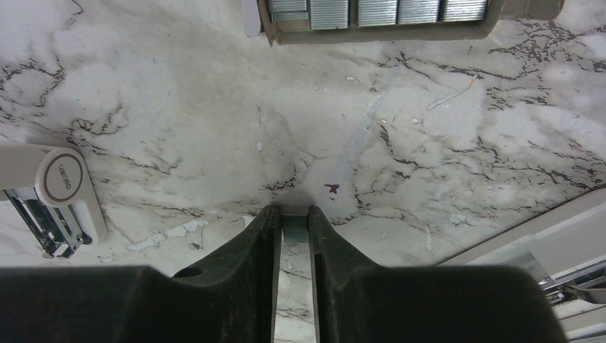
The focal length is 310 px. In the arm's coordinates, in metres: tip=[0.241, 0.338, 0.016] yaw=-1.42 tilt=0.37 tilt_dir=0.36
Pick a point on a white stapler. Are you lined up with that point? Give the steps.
White stapler: pixel (45, 179)
Going straight down, the gripper lands at: (293, 212)
Gap right in the image ≈ -0.097 m
Gap up in the image ≈ 0.028 m
Image right, in the arm's axes = (cos(yaw), sin(yaw)) = (cos(-1.42), sin(-1.42)) = (0.150, -0.989)
Image up, in the arm's axes = (-sin(yaw), cos(yaw)) = (0.989, 0.150)
Move = gap right × image right + gap up × image up = -0.097 × (0.150, -0.989) + 0.028 × (0.989, 0.150) = (0.013, 0.100) m
Target = tip + move = (0.241, 0.338) + (0.013, 0.100) = (0.254, 0.438) m
Distance to move = √(0.013² + 0.100²) = 0.101 m
Lined up (within 0.02 m)? 0.101 ≥ 0.02, so no
